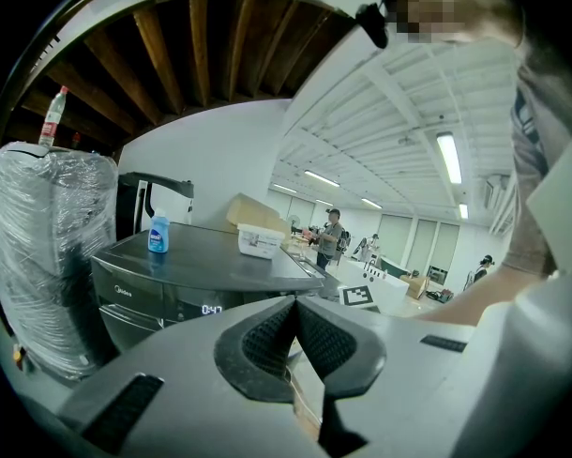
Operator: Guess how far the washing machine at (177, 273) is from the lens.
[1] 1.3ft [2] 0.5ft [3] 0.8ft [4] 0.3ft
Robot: [3]
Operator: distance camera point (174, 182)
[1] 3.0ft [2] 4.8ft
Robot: [1]
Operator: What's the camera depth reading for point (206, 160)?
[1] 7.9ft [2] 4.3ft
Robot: [2]
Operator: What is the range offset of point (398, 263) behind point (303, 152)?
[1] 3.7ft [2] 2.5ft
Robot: [1]
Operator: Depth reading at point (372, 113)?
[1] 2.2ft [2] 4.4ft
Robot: [2]
